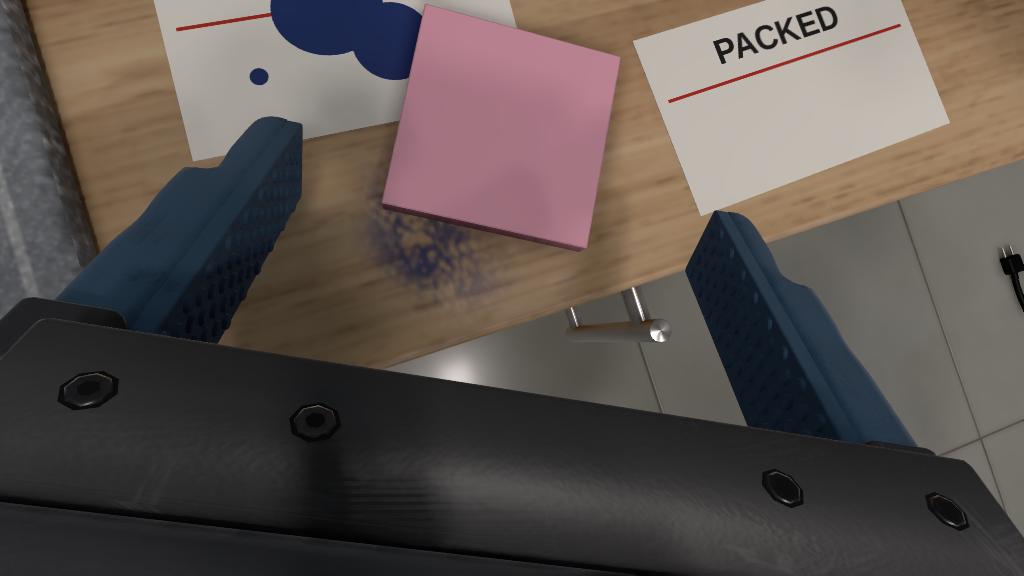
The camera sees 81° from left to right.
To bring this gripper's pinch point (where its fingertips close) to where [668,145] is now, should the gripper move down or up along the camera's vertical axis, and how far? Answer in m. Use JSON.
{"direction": "up", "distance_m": 0.036}

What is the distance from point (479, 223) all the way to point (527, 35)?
0.242 feet

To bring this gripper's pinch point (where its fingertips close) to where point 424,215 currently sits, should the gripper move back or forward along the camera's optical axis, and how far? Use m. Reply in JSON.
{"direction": "forward", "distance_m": 0.066}

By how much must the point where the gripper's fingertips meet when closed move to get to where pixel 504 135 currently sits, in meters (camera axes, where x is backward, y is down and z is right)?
(-0.068, -0.034, -0.002)

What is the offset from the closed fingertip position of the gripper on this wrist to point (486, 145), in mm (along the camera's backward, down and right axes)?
(-67, -30, -9)

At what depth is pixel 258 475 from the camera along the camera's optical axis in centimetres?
5.3

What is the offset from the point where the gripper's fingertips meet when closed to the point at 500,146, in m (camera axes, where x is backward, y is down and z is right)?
(-0.067, -0.030, -0.004)

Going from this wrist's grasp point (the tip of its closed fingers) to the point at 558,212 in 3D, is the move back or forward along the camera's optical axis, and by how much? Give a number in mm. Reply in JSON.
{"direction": "forward", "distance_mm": 69}

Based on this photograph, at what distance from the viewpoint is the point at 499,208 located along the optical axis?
0.711 feet

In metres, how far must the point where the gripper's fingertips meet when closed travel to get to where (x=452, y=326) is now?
0.081

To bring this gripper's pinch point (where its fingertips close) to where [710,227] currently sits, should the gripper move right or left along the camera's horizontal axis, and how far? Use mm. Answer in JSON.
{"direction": "right", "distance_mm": 51}

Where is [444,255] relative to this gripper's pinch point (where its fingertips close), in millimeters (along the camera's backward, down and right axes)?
(-71, 10, -25)

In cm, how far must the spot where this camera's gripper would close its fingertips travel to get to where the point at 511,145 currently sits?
7.5

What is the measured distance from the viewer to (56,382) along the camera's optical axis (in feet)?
0.183

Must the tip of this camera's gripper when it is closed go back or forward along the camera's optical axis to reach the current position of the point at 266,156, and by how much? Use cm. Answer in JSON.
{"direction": "back", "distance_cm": 2.9}

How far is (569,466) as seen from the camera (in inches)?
2.42

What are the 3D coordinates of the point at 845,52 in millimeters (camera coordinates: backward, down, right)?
(-257, -101, 144)

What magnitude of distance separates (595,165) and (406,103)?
7.3cm

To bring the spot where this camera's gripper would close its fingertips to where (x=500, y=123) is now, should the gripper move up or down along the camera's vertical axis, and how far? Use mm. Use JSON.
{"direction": "up", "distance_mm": 39}

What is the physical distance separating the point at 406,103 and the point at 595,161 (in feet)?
0.237
